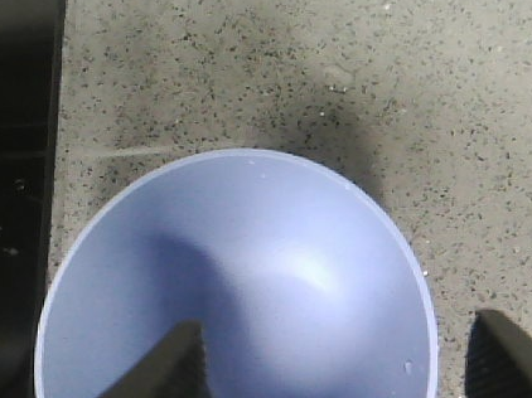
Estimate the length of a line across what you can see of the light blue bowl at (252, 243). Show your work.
Physical size ≈ 14.9 cm
Opposite edges: (39, 329), (435, 329)
Size in the image = 435 - 39 = 396 px
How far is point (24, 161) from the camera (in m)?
0.329
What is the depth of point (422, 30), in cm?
32.3
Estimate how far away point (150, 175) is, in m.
0.244
